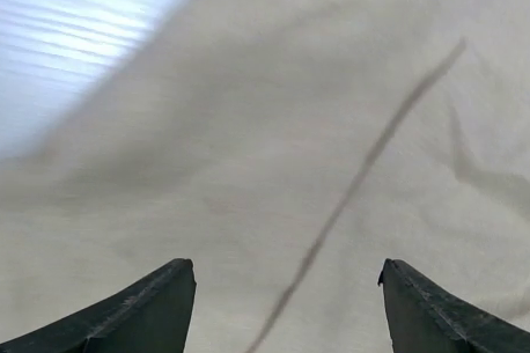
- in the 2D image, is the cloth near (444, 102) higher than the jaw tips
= yes
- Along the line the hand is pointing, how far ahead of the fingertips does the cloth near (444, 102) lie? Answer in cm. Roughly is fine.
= 11
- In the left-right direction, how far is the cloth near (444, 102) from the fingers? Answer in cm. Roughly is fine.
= 8 to the right
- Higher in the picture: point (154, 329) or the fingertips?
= the fingertips
